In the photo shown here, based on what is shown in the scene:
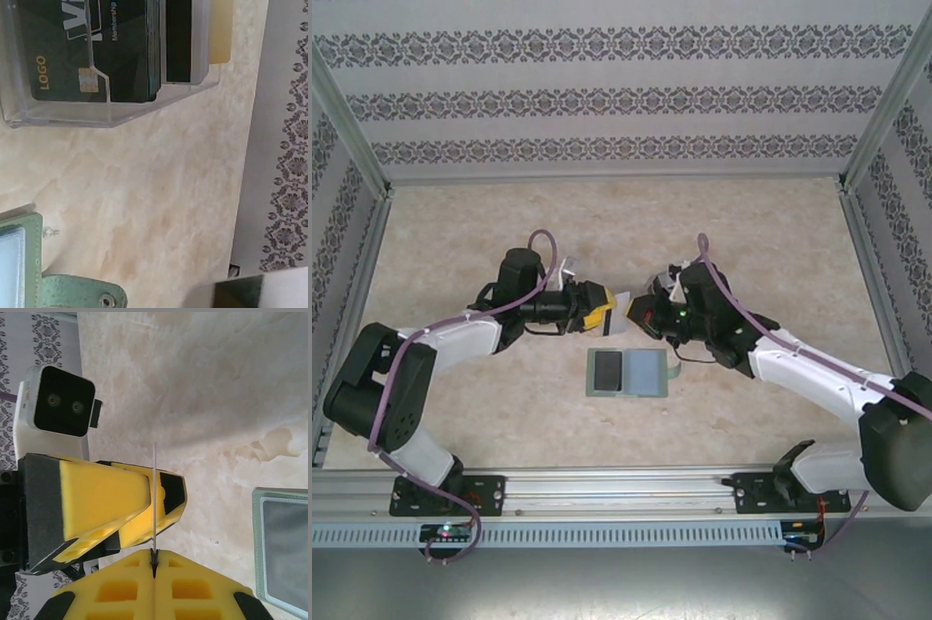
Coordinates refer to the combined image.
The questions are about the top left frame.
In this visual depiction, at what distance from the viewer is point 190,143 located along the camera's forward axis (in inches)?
17.21

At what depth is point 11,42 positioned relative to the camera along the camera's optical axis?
0.207 m

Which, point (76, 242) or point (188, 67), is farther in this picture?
point (76, 242)

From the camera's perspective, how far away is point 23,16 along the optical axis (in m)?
0.203

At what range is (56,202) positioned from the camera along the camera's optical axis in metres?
0.260

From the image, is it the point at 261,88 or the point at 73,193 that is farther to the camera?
the point at 261,88

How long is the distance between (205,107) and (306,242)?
0.354 metres

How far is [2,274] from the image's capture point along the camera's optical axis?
0.216m

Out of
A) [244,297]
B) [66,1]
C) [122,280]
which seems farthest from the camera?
[122,280]

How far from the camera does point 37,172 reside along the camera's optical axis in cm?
24.2

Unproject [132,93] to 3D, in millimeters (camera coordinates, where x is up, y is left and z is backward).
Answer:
(27, 9, -211)

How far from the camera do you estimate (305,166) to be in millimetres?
674

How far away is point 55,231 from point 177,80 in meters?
0.112

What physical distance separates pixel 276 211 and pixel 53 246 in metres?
0.508

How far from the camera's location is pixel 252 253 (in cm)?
72.6

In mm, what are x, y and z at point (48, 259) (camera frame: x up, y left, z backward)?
(-62, 61, -262)

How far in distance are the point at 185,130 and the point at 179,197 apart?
0.218 ft
